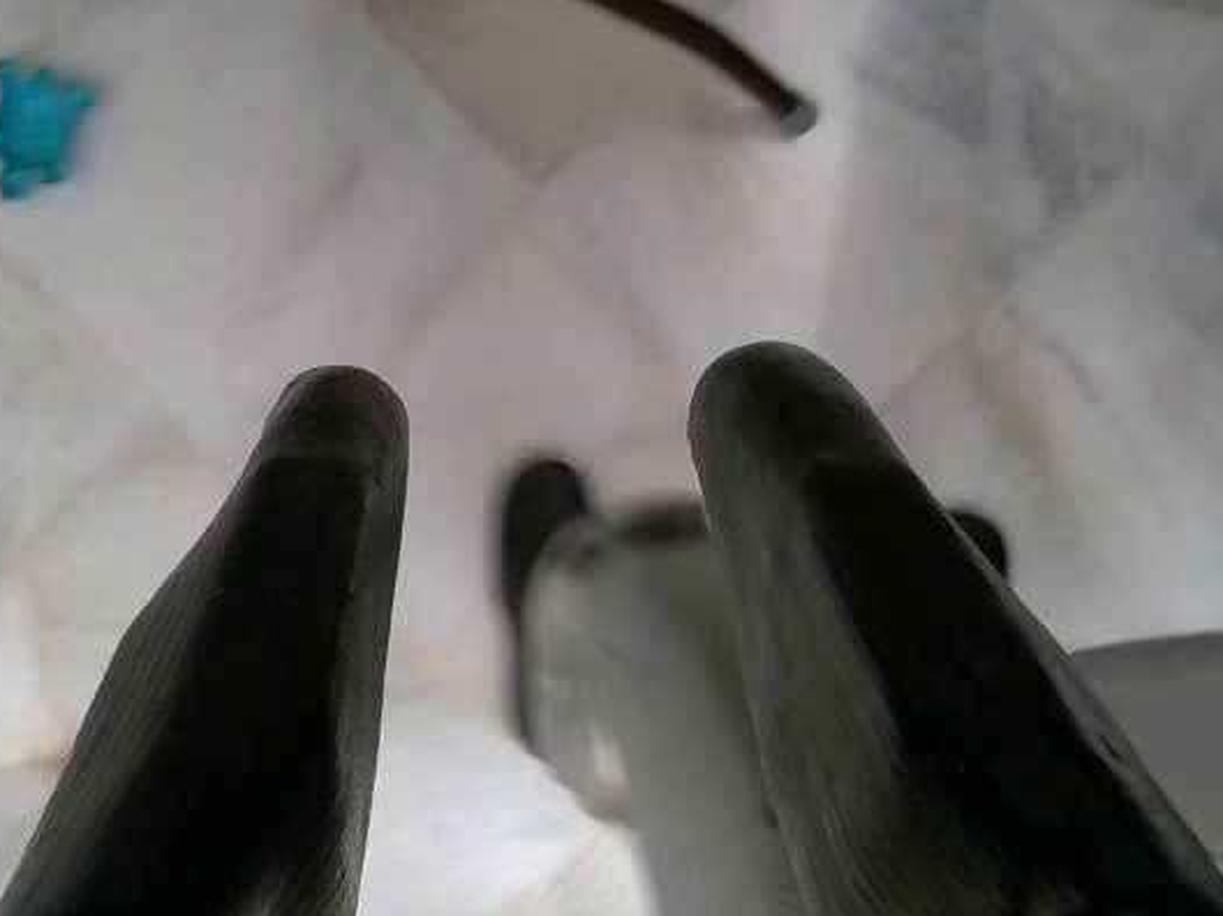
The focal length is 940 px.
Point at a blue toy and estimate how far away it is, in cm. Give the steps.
Position in the image: (33, 123)
Edge pixels: (0, 191), (48, 68)
Span in pixels = √((48 − 0)² + (191 − 68)²) = 132 px
Actual span ≈ 9.0 cm
Distance from the camera = focal length × actual span ÷ span in pixels = 940 × 9.0 ÷ 132 = 64.1 cm
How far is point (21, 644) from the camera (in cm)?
63.3
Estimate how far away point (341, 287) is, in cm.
64.2
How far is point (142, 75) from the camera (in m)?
0.641
